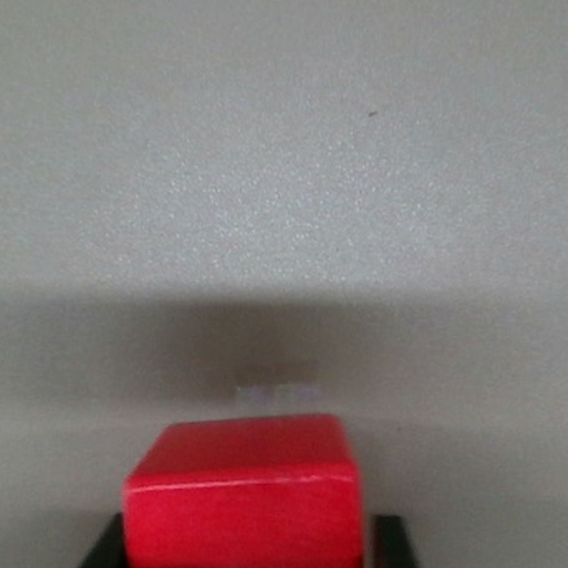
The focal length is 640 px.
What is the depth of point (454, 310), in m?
0.181
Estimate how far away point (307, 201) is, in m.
0.177
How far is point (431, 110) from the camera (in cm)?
17.7
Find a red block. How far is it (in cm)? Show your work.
Position in the image: (244, 512)
Edge pixels: (132, 562), (362, 549)
Size in the image = √((362 − 132)² + (562 − 549)²) = 230 px
Actual size ≈ 4.8 cm
Distance from the camera = focal length × actual size ÷ size in the image = 640 × 4.8 ÷ 230 = 13.4 cm
